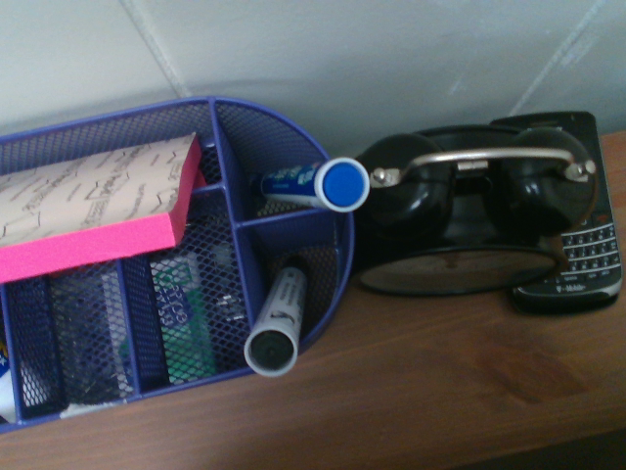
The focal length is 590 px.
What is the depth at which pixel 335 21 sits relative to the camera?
0.213 meters

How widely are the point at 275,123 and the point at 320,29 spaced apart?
0.138 ft

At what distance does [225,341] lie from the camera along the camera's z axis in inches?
11.58

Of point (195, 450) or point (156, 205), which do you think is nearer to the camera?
point (156, 205)

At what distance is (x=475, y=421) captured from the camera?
0.320 meters

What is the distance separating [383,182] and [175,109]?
0.087m

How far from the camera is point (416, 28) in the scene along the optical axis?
0.232m

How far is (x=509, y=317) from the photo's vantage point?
1.080ft

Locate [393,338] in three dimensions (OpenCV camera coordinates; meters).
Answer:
(0.044, 0.060, 0.328)

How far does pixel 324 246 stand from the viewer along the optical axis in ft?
1.064

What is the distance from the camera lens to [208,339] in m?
0.292

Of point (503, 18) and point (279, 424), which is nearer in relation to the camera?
point (503, 18)

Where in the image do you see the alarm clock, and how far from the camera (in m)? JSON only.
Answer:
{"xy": [469, 215], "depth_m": 0.234}

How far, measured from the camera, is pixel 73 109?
0.743 feet

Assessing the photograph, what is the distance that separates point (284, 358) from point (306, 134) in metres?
0.088

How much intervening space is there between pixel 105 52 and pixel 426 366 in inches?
8.89

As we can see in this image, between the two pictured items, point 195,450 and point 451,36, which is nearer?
point 451,36

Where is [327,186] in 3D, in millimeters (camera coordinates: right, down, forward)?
(4, -14, 192)
